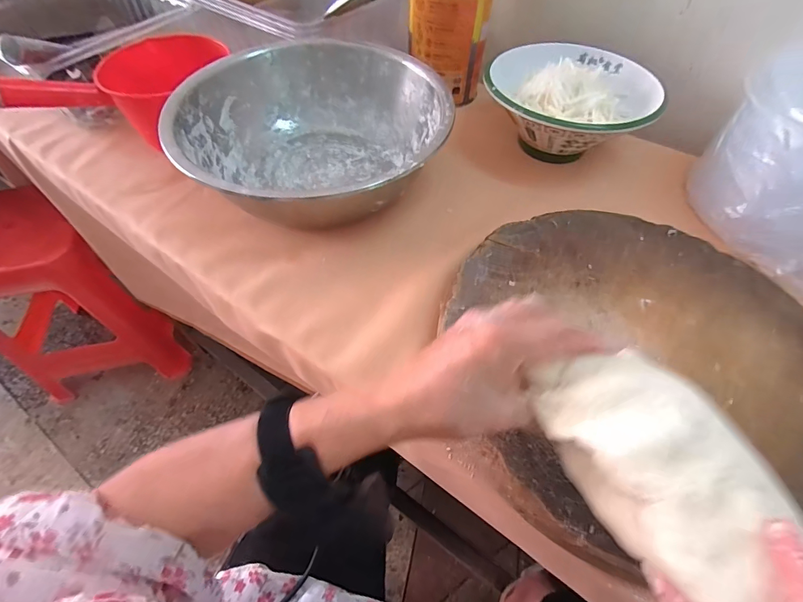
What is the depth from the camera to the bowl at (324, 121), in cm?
50.7
